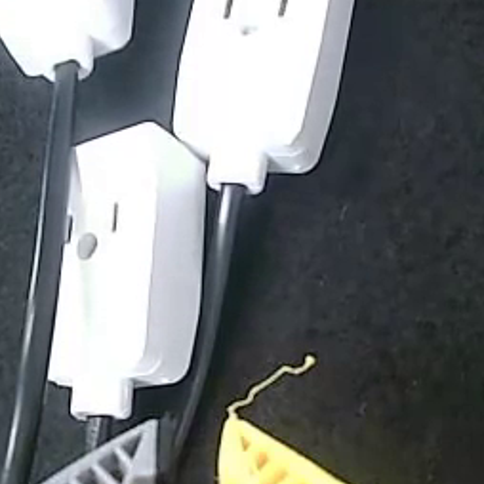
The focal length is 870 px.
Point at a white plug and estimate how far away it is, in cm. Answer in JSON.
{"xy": [263, 46], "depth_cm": 17.0}
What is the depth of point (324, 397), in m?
0.162
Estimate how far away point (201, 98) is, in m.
0.171
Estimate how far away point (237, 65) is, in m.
0.170
